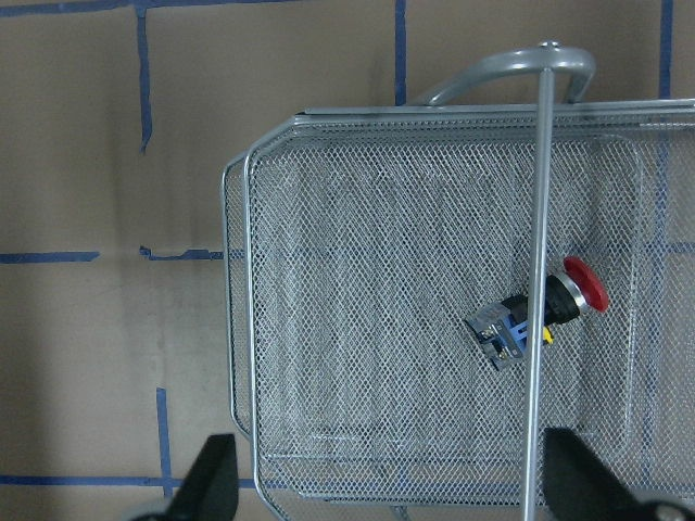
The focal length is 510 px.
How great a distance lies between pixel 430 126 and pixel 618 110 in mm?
105

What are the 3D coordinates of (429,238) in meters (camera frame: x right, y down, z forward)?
(0.071, -0.020, 0.451)

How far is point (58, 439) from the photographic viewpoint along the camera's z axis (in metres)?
0.526

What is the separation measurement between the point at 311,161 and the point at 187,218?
0.140m

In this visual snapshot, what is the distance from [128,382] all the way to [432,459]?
31.2 centimetres

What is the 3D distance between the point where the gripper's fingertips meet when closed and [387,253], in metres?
0.303

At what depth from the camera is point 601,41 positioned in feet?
1.482

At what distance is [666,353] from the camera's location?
46.3 centimetres

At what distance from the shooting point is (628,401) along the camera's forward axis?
0.456m

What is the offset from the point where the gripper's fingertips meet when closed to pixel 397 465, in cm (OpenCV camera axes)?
(3.4, 13.5, 31.6)

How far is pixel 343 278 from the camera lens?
46.1cm

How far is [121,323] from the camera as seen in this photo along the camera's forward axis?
508mm

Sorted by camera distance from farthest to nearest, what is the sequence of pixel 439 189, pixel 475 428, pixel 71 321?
pixel 71 321, pixel 475 428, pixel 439 189

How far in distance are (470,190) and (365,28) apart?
6.99 inches

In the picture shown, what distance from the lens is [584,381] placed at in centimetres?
46.0

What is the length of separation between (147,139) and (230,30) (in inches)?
5.11

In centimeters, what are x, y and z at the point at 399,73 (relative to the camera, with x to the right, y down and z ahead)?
(4.5, -17.3, 46.6)

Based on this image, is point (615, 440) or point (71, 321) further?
point (71, 321)

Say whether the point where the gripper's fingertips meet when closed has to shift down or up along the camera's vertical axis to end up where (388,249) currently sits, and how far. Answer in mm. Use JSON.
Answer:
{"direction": "up", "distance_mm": 68}

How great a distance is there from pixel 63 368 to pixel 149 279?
0.133 meters

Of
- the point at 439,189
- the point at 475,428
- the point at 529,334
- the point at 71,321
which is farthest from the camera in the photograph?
the point at 71,321

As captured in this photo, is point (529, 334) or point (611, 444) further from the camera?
point (611, 444)

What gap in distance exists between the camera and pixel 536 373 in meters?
0.223

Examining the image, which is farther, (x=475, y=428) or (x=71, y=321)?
(x=71, y=321)

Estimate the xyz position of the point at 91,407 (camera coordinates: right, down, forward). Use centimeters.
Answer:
(-26.6, 15.2, 52.0)

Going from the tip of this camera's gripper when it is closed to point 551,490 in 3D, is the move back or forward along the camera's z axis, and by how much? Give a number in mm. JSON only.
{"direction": "back", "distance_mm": 19}

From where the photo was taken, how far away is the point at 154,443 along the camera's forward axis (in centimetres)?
52.0
